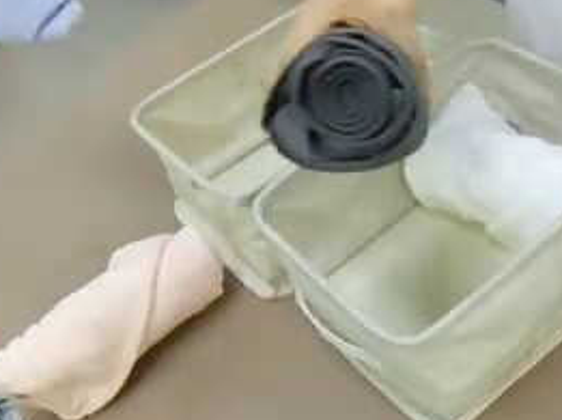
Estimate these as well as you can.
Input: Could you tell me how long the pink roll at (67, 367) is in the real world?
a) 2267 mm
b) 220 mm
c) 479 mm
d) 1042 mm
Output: b
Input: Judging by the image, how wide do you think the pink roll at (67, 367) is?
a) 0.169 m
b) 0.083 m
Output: b
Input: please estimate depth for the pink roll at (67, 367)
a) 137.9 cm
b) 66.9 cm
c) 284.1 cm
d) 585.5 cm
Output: b
